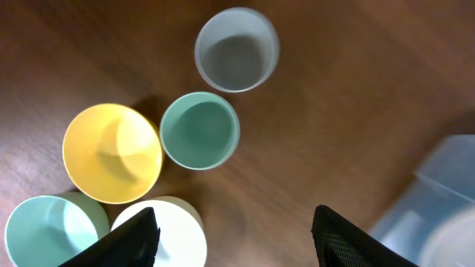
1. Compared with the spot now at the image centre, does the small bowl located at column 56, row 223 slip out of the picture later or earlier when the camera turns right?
Earlier
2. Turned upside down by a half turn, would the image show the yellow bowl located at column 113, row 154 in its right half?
Yes
